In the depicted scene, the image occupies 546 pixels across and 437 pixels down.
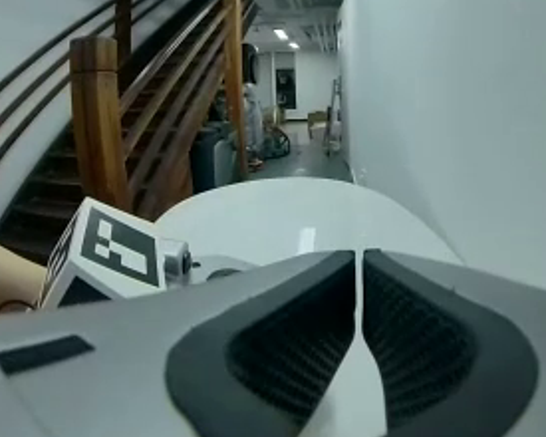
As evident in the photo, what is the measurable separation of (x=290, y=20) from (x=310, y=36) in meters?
0.37

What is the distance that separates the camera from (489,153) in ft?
0.98

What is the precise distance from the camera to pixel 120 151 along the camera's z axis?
1426 millimetres

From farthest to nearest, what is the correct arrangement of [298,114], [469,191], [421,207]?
[298,114] → [421,207] → [469,191]

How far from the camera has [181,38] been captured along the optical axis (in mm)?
1883

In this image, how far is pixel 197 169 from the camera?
2774 millimetres

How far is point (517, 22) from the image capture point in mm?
184

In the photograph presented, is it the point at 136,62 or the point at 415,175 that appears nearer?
the point at 415,175

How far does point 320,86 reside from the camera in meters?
4.07

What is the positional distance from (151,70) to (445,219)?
1796 millimetres

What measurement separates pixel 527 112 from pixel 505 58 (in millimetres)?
71

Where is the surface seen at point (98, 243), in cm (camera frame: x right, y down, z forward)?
(-10.6, 2.0, 18.8)

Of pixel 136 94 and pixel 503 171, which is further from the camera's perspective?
pixel 136 94

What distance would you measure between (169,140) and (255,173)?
185.4 cm

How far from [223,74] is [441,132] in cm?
299.2

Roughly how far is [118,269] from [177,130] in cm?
232.8

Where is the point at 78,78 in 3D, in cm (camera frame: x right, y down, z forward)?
(-90.5, -54.2, 120.2)

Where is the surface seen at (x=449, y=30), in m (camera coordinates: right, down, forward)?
(0.268, -0.278, 0.343)

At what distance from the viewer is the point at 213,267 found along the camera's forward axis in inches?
11.10

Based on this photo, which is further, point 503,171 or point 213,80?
point 213,80

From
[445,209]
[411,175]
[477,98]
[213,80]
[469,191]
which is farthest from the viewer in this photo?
[213,80]

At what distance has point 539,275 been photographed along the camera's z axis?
0.23 meters

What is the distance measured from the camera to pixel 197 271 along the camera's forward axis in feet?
0.89
